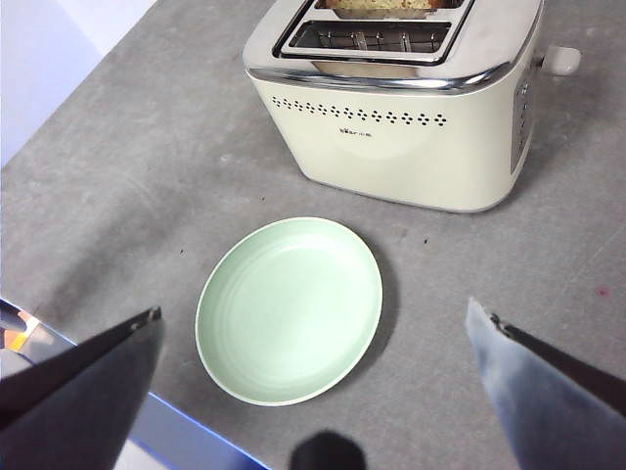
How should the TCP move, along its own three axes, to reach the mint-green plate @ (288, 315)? left: 3.3 centimeters, down: 17.1 centimeters and forward: 27.8 centimeters
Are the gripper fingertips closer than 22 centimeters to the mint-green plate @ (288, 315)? no
